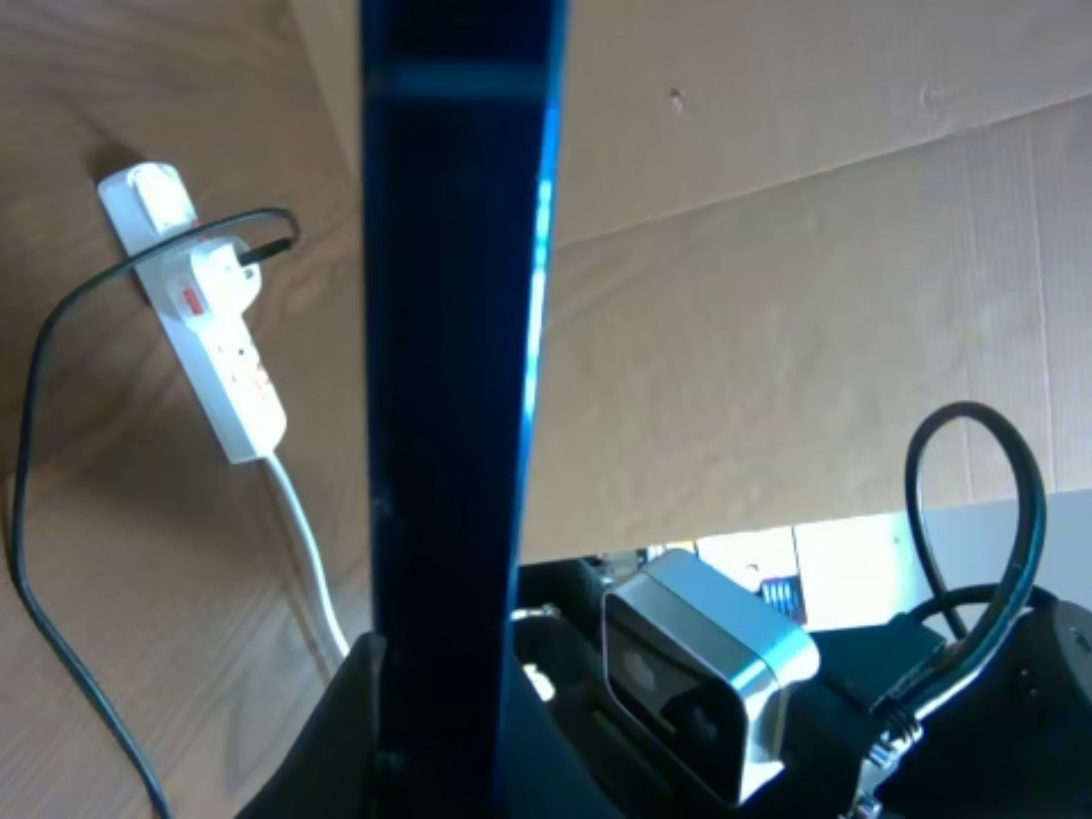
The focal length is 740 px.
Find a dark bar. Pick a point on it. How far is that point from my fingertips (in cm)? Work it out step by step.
Where the fingertips would meet: at (429, 672), depth ≈ 9.5 cm
Dark bar: at (460, 58), depth ≈ 4.2 cm
Forward = object depth − fingertip depth = 4.2 − 9.5 = -5.3 cm
Right of the fingertips ≈ 0.2 cm
Down from the fingertips ≈ -5.4 cm
Total distance = √(forward² + right² + down²) = √((-5.3)² + 0.2² + (-5.4)²) = 7.6 cm
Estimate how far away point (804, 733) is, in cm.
14.9
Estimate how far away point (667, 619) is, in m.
0.158
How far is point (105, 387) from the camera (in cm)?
42.9
